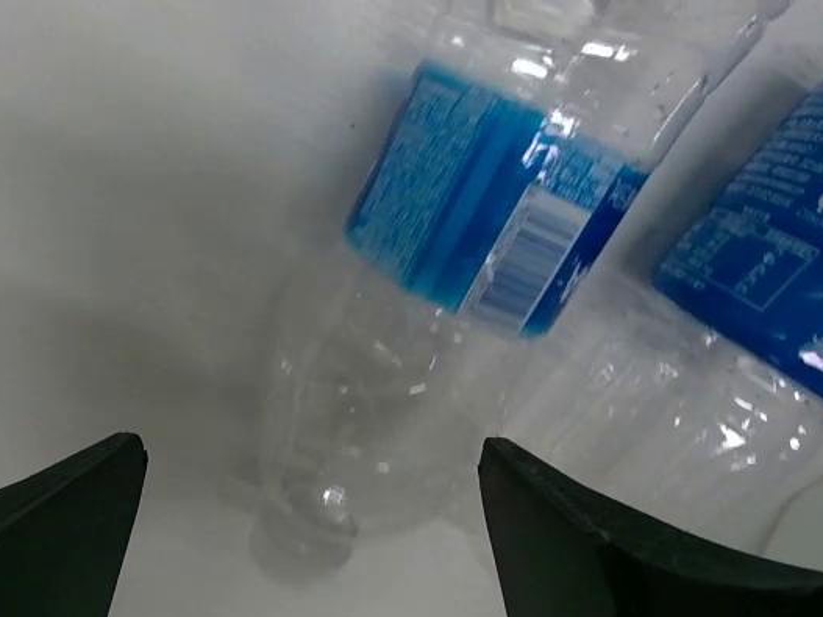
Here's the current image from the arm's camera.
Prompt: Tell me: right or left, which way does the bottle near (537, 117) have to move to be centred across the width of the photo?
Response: Left

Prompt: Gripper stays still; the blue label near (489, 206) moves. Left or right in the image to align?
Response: Left

